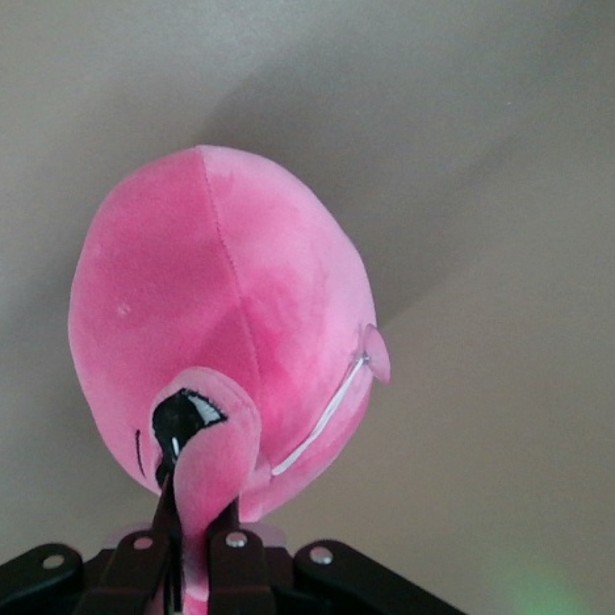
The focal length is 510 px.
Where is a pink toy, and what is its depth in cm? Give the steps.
Location: (225, 339)
Edges: (148, 166), (298, 492)
Apparent size = sqrt((298 - 148)^2 + (492 - 166)^2) = 359 px
True size: about 14.1 cm
Depth = focal length * true size / apparent size = 510 * 14.1 / 359 = 20.0 cm
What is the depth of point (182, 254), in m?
0.190
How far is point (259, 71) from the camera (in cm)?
29.2
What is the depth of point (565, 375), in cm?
38.5
